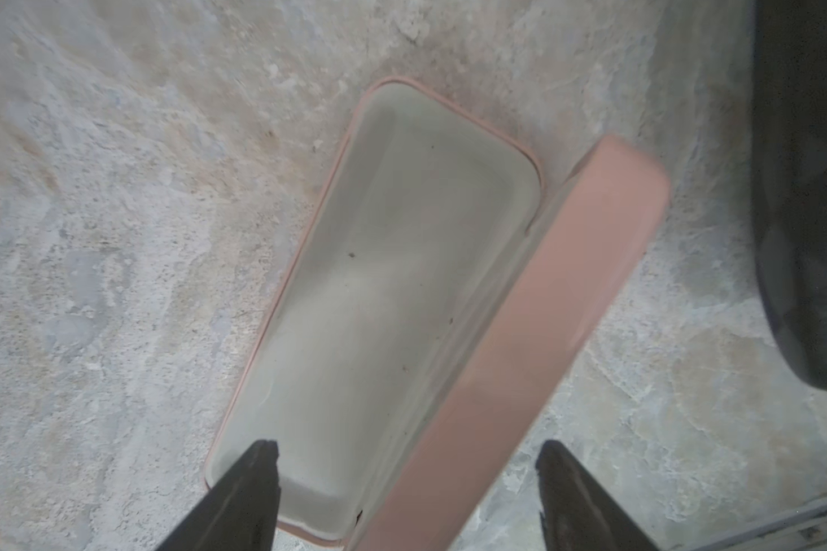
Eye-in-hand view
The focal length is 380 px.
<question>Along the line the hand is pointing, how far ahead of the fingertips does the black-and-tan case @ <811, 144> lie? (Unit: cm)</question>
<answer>Roughly 2.7 centimetres</answer>
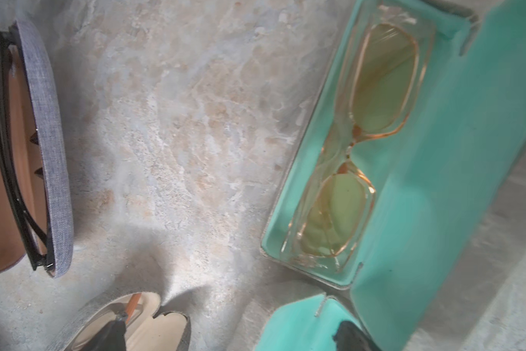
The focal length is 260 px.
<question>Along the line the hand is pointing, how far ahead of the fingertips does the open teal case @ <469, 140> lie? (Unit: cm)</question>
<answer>Roughly 4.4 centimetres</answer>
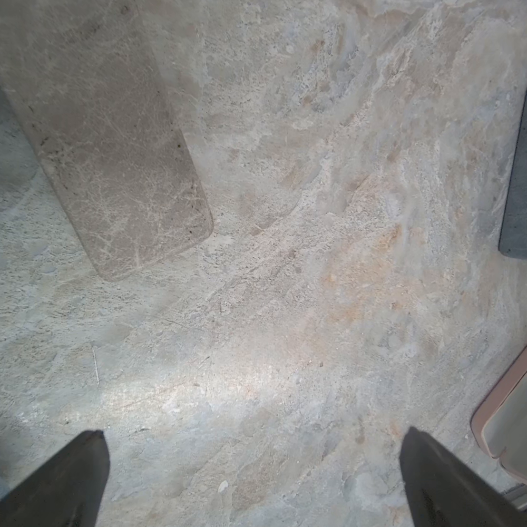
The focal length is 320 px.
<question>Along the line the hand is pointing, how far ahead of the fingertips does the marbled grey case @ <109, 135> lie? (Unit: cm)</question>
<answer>Roughly 9.4 centimetres</answer>
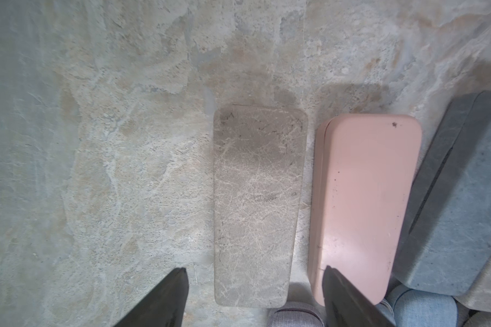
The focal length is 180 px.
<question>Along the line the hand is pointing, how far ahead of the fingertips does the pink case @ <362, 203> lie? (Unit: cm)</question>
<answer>Roughly 4.8 centimetres</answer>
